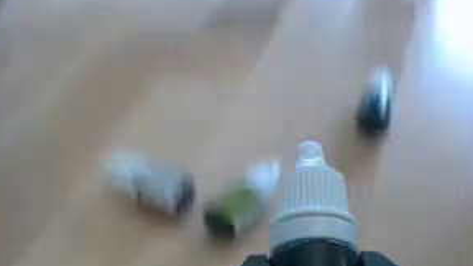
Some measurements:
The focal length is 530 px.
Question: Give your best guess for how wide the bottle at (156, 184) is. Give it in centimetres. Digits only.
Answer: 2.1

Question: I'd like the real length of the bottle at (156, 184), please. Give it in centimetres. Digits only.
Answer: 4.6

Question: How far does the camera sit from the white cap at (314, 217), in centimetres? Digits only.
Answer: 10.2

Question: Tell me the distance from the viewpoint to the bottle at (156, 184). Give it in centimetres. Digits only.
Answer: 24.7

